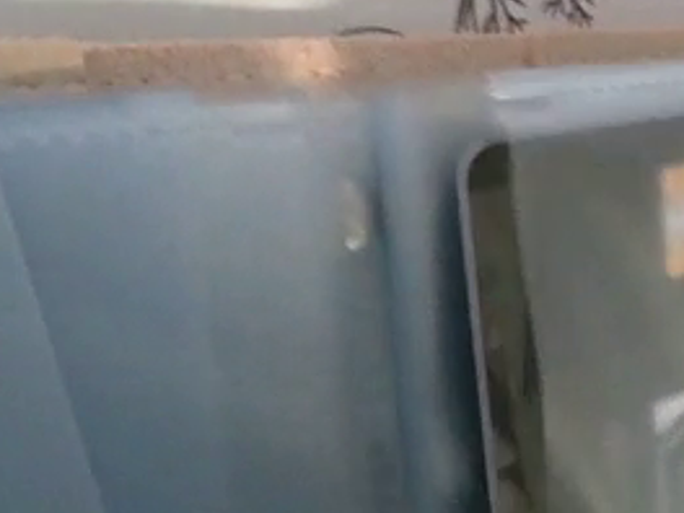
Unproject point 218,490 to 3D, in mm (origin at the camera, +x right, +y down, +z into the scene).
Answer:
(-9, 18, 89)

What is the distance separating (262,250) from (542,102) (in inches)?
1.11

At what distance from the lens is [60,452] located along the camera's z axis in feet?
0.273

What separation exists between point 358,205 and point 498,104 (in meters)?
0.015

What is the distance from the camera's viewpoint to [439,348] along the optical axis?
0.321 feet

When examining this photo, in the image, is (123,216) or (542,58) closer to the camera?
(123,216)

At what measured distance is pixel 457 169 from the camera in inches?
3.75

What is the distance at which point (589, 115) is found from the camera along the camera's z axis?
10.0 centimetres

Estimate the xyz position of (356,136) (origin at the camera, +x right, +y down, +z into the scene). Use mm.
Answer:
(2, -10, 94)

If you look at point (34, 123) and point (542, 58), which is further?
point (542, 58)

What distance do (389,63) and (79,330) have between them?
37 millimetres

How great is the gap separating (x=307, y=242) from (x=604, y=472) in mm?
36

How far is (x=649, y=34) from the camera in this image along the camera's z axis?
0.118 meters

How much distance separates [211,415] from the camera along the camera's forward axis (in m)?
0.089

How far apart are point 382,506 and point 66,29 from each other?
4.6 centimetres

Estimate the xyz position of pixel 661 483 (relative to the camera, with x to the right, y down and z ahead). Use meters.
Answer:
(0.032, 0.022, 0.107)

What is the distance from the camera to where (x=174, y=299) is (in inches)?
3.42

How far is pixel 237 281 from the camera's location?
8.9 cm

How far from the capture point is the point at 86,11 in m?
0.094

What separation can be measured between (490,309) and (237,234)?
0.073 feet

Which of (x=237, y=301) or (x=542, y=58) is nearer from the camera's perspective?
(x=237, y=301)
